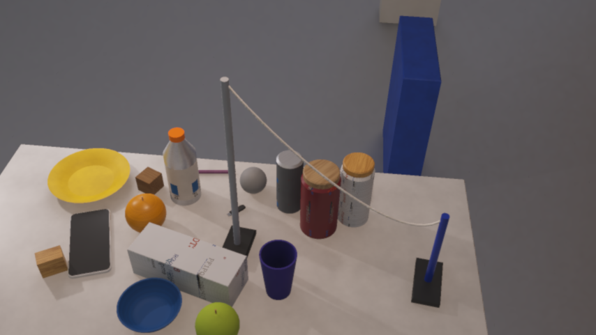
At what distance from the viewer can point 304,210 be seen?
1.127 metres

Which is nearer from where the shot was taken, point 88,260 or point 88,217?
point 88,260

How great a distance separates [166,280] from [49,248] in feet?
0.754

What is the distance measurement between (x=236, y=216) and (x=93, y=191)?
35.9 cm

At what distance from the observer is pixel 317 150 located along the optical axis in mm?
2764

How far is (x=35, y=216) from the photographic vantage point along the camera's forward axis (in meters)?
1.199

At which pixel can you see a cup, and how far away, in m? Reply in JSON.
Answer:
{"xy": [278, 258], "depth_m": 1.059}

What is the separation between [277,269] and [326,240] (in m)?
0.203

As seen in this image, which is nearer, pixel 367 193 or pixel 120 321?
pixel 120 321

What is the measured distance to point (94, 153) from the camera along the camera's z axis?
1317 mm

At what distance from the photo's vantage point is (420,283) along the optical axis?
107.6 cm

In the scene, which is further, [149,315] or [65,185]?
[65,185]

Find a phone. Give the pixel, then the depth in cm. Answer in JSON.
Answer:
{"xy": [89, 244], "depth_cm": 114.0}

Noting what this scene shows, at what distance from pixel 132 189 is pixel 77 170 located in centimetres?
13.8

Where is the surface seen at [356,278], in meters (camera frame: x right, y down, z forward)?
(0.109, 0.206, 1.100)

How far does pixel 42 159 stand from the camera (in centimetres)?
132.4

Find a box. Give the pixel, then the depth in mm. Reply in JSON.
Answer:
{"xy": [189, 264], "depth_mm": 1032}

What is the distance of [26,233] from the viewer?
116.7cm

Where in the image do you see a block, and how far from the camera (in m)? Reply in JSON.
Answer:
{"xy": [51, 261], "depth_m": 1.072}

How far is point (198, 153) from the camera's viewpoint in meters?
2.735

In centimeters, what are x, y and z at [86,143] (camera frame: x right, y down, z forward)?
(-98.0, -11.3, 277.5)
